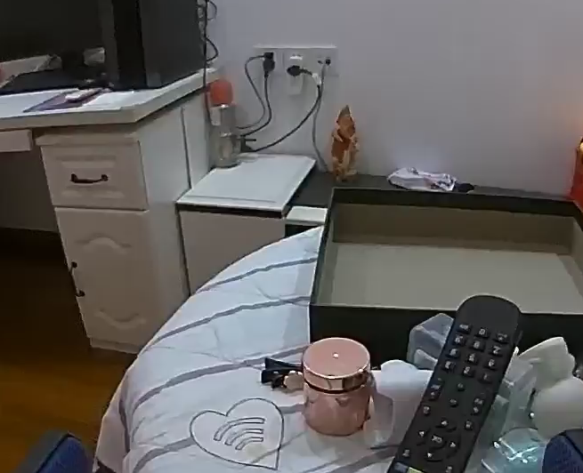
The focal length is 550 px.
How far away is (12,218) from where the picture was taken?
218.1 centimetres

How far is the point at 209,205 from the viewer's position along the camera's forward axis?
1.45 metres

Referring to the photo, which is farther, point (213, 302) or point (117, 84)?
point (117, 84)

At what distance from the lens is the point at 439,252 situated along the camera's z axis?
57.9 centimetres

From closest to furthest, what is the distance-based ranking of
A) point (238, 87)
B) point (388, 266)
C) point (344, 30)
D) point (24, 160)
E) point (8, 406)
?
1. point (388, 266)
2. point (8, 406)
3. point (344, 30)
4. point (238, 87)
5. point (24, 160)

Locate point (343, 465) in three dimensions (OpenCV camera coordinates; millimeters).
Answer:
(32, 145, 326)

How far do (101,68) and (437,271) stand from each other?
1389mm

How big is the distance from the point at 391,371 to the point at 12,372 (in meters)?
1.49

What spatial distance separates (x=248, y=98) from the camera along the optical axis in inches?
66.18

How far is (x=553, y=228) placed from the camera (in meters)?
0.57

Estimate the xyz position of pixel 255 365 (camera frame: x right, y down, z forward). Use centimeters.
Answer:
(-2.8, 10.1, 42.0)

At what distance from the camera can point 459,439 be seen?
29.2 cm

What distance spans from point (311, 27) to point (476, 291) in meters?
1.25

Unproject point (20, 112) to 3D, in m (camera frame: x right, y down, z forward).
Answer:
(-0.724, -0.342, 1.321)

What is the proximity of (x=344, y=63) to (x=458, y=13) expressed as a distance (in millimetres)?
371

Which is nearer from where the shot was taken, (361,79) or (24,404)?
(24,404)

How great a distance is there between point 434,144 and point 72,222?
1066mm

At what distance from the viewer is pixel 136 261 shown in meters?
1.40

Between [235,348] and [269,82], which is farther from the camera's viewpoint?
[269,82]

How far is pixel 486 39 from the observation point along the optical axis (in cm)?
143.5

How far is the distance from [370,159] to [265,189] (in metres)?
0.38

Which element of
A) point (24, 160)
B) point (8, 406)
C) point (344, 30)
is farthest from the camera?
point (24, 160)

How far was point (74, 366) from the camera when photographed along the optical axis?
1507mm
